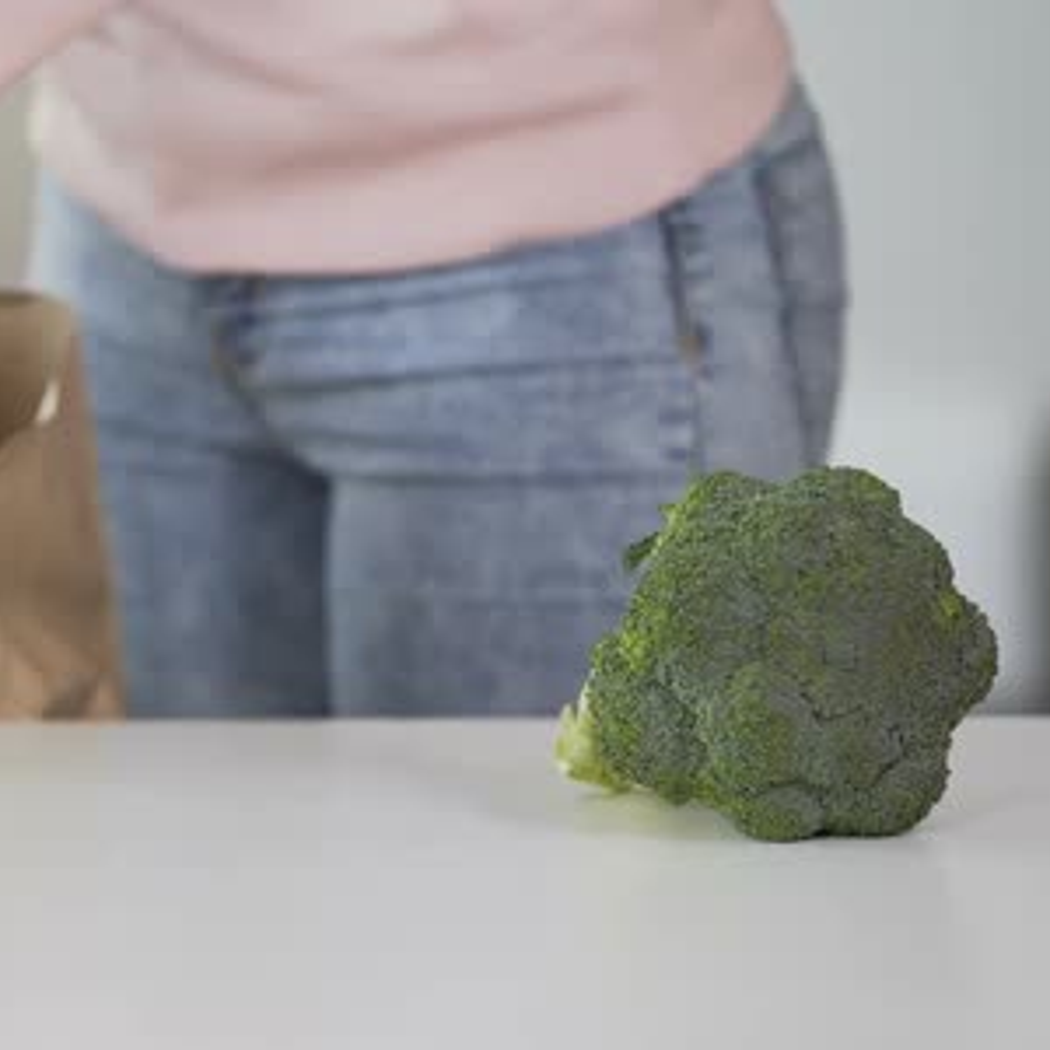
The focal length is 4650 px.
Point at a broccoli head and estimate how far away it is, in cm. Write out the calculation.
Position in the image: (785, 659)
Edges: (561, 719), (981, 614)
Size in the image = sqrt((981 - 561)**2 + (719 - 614)**2) = 433 px
Physical size ~ 14.5 cm
Depth = focal length * physical size / size in the image = 4650 * 14.5 / 433 = 155.7 cm
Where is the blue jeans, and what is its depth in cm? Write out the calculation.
Position in the image: (439, 439)
Edges: (117, 551), (845, 299)
Size in the image = sqrt((845 - 117)**2 + (551 - 299)**2) = 770 px
Physical size ~ 34.9 cm
Depth = focal length * physical size / size in the image = 4650 * 34.9 / 770 = 210.8 cm
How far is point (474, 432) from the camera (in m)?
2.09
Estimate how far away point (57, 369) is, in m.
1.95
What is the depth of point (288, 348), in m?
2.12
